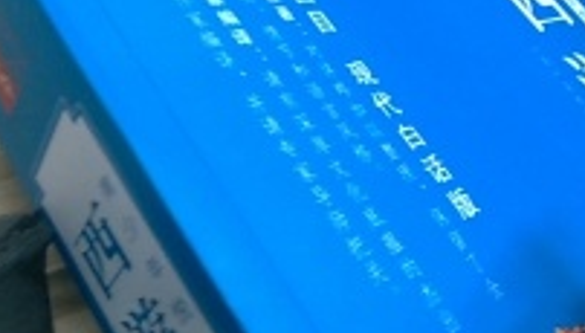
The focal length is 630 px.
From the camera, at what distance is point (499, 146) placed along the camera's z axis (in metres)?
0.111

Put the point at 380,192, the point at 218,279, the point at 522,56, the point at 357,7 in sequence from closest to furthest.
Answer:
the point at 218,279 → the point at 380,192 → the point at 357,7 → the point at 522,56

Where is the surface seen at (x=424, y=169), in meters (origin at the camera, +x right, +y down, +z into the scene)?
(0.020, 0.001, 0.095)

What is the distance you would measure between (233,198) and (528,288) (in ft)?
0.155

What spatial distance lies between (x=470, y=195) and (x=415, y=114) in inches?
0.63

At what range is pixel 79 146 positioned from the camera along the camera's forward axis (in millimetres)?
76

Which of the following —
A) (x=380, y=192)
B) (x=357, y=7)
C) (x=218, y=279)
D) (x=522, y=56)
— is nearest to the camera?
(x=218, y=279)

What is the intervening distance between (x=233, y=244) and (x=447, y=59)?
7.0 cm

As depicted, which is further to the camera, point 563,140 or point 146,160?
point 563,140

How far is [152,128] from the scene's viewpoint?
72mm

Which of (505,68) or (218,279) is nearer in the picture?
(218,279)

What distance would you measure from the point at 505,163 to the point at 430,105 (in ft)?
0.054

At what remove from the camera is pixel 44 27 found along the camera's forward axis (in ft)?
0.249

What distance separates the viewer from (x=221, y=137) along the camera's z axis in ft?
0.253

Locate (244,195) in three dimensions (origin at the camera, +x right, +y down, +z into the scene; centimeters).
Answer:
(-0.6, 0.3, 7.3)

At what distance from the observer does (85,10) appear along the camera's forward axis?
7.8 cm

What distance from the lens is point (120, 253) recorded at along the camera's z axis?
7.5cm

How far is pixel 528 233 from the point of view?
0.327 ft

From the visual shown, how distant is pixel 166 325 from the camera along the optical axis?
7.1 centimetres

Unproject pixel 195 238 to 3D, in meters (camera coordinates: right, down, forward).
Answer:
(-0.010, 0.008, 0.067)

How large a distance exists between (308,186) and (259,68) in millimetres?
20

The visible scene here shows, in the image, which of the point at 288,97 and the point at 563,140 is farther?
the point at 563,140
